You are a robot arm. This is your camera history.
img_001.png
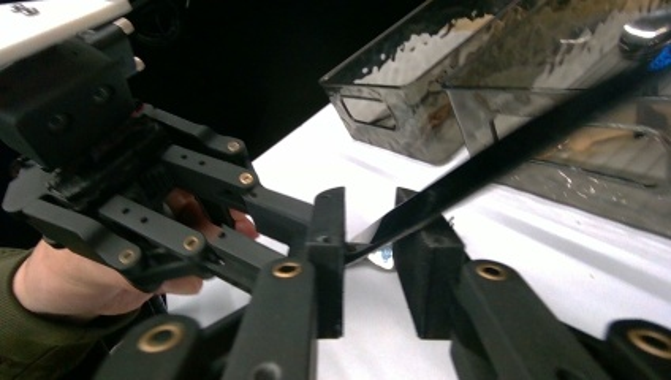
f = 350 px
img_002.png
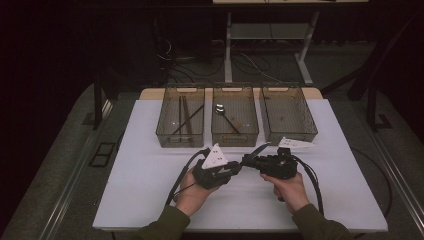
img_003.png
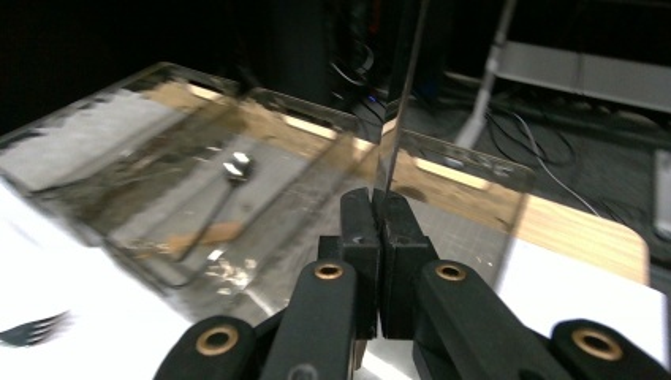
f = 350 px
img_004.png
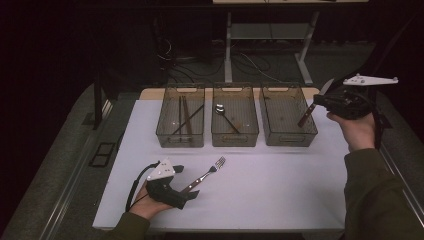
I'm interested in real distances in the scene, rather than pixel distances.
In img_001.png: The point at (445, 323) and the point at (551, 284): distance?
roughly 12.3 cm

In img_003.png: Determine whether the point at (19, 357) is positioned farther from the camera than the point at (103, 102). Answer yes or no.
no

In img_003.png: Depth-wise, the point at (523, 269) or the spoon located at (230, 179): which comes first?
The point at (523, 269) is closest.

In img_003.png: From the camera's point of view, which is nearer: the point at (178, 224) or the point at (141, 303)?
The point at (141, 303), by the look of it.

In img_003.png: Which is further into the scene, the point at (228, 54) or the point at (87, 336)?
The point at (228, 54) is the farther one.

